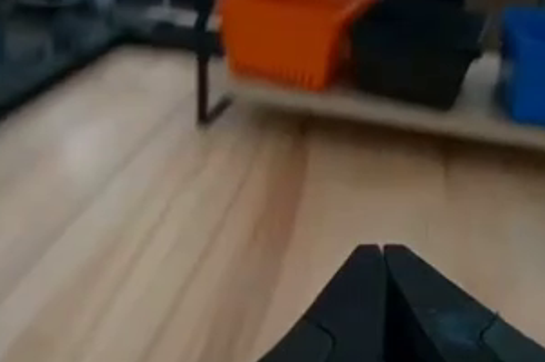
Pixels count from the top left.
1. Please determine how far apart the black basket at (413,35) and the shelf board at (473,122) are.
About 9.2 cm.
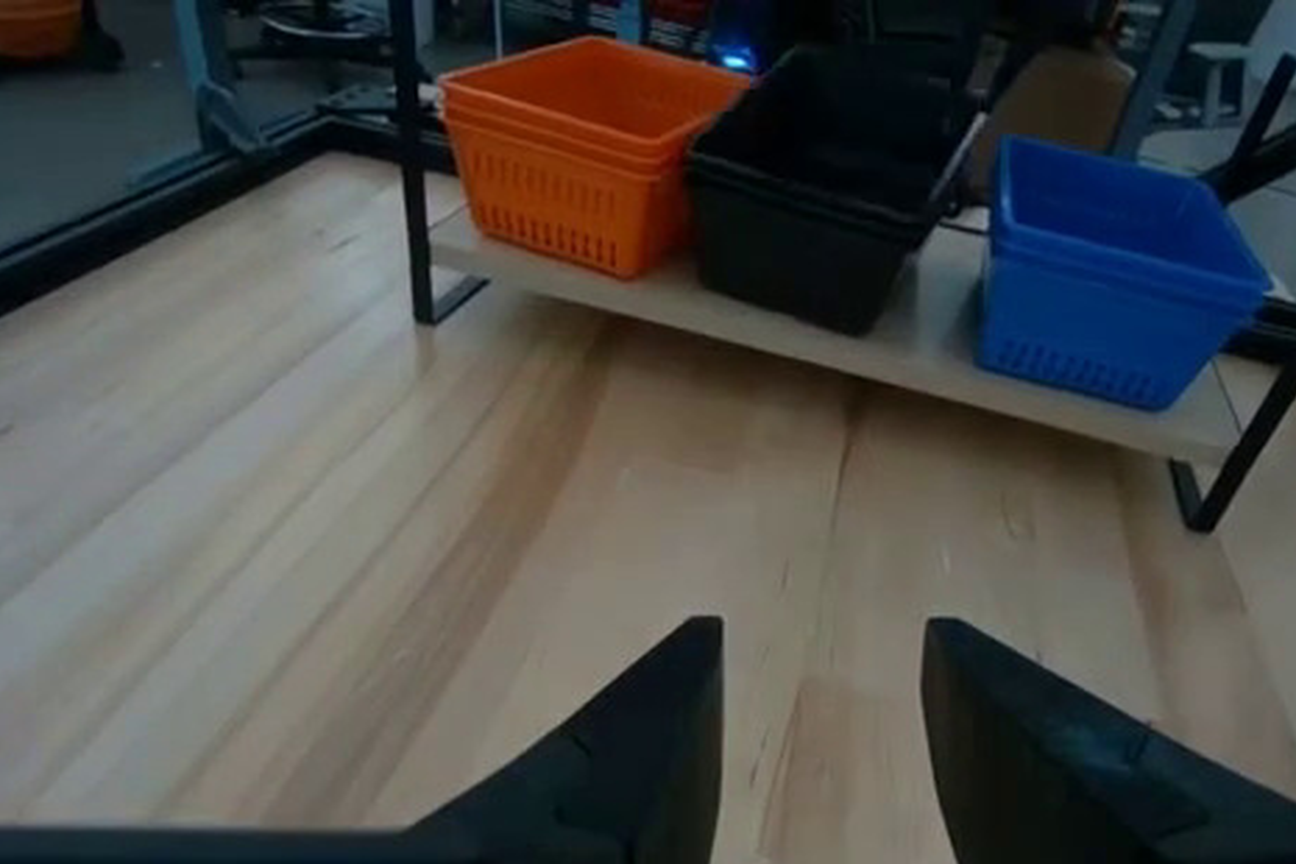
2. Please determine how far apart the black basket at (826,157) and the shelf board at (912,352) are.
About 19.0 cm.
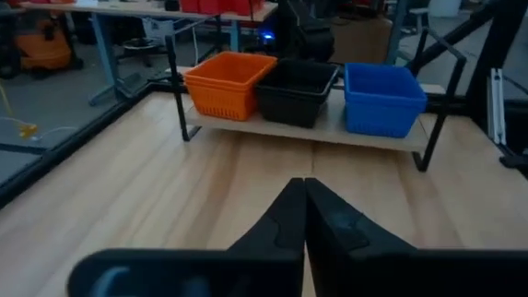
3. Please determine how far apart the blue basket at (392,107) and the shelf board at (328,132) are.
About 10.3 cm.
